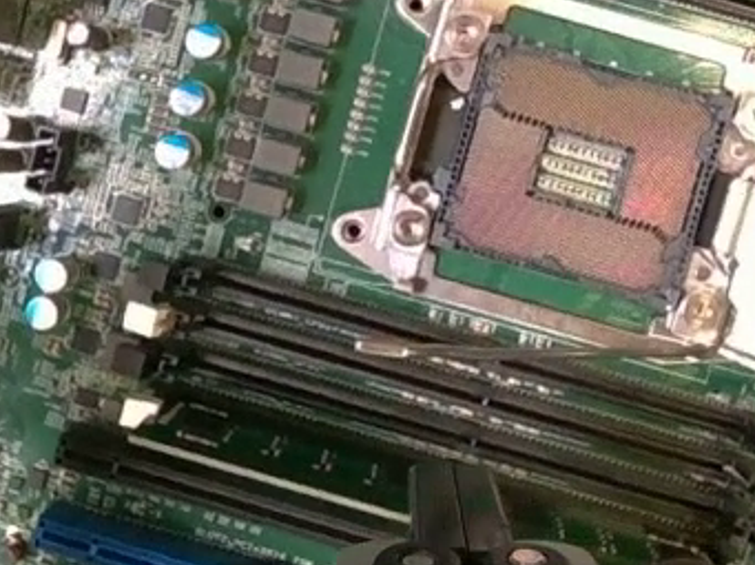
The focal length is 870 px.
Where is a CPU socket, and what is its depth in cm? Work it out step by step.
Pixel: (570, 173)
Edge pixels: (539, 328), (629, 15)
Size in pixels = sqrt((629 - 539)^2 + (328 - 15)^2) = 326 px
Physical size: about 7.7 cm
Distance from the camera = focal length * physical size / size in pixels = 870 * 7.7 / 326 = 20.5 cm
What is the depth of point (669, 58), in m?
0.204
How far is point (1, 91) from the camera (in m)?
0.211
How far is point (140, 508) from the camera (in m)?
0.213
